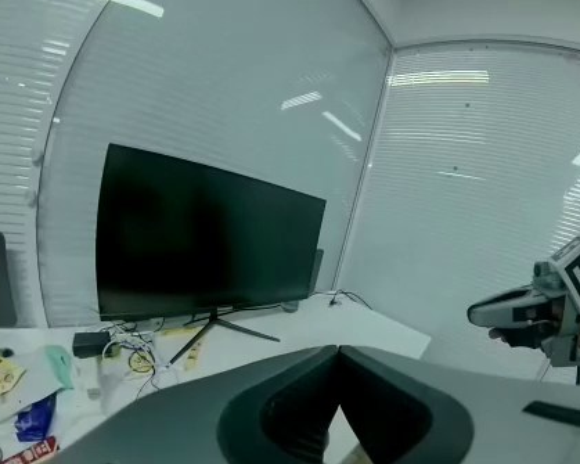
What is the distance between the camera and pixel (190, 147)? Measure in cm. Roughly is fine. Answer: 58 cm
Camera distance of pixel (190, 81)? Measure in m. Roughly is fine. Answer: 0.52 m
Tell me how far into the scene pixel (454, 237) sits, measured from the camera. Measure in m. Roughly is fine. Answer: 0.74 m
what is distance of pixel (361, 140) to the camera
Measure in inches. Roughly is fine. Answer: 41 in
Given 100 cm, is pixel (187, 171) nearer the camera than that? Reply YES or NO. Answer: YES
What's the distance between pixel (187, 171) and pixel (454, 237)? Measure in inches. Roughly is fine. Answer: 39 in
